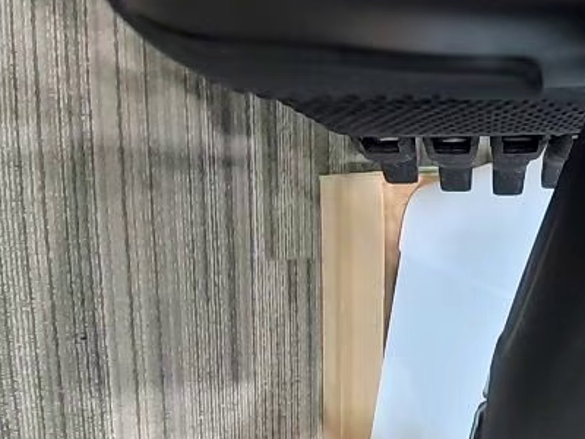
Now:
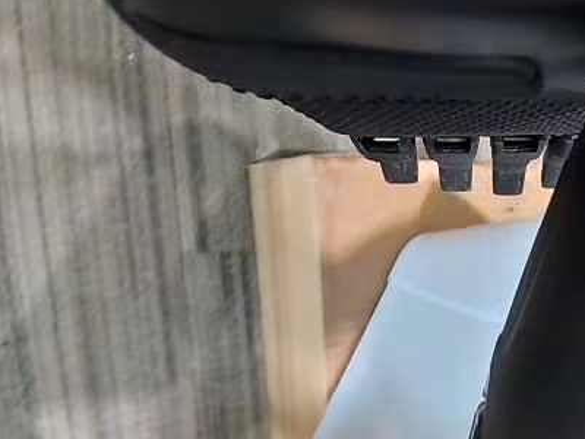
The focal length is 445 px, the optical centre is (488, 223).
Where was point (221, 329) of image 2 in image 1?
[284, 335]
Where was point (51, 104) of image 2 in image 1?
[142, 112]
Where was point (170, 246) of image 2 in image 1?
[241, 251]
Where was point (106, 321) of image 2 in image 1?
[178, 321]
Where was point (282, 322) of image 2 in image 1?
[342, 332]
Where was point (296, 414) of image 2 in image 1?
[350, 426]
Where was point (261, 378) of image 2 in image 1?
[317, 385]
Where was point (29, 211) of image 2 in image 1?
[116, 212]
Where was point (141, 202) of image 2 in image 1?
[217, 208]
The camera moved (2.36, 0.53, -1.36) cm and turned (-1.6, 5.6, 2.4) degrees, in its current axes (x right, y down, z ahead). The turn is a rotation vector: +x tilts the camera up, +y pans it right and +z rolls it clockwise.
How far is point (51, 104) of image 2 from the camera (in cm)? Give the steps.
Match in image 1: (142, 112)
Lens distortion: small
Without the rotation = (142, 112) rotated by (1.6, -5.6, -2.4) degrees = (58, 105)
Disparity in x = 58 − 51 = 7 px, too small to triangulate
Estimated depth ≈ 43.2 cm
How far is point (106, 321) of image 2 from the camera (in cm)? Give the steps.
Match in image 1: (178, 321)
Lens distortion: small
Without the rotation = (178, 321) rotated by (1.6, -5.6, -2.4) degrees = (115, 330)
Disparity in x = 115 − 106 = 9 px, too small to triangulate
Estimated depth ≈ 47.2 cm
